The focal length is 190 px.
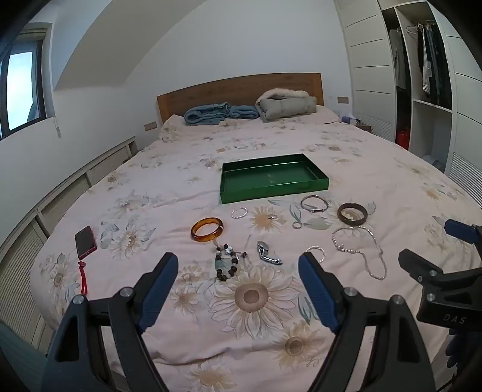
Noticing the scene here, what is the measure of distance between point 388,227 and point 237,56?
208.0 cm

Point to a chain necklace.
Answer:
(366, 250)

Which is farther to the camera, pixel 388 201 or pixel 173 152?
pixel 173 152

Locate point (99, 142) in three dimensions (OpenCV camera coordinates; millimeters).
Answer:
(-1360, -597, 1360)

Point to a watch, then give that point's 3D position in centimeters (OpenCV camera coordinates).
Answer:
(262,253), at (4.3, 9.2, 33.2)

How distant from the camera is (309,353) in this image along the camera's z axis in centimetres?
16.6

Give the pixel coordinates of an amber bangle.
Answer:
(207, 229)

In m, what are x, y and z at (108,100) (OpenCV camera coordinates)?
(-1.413, -1.111, 1.402)

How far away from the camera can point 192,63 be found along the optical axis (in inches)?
61.83

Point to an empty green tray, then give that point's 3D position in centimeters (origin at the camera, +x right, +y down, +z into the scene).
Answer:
[272, 191], at (8.8, -3.1, 47.4)

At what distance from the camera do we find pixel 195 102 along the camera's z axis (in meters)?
1.784

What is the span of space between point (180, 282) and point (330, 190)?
44.0 centimetres

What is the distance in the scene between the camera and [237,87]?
67.23 inches

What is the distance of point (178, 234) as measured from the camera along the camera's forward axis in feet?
1.363

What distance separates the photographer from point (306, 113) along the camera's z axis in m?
1.441

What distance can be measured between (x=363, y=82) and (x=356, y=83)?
0.460ft

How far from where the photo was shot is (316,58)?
150.2 cm

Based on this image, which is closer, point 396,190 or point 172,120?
point 396,190

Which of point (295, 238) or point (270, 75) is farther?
point (270, 75)

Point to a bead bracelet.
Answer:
(226, 264)

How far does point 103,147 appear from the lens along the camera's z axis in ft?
4.675

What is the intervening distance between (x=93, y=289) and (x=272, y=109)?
160.4 centimetres

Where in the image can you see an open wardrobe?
(422, 78)
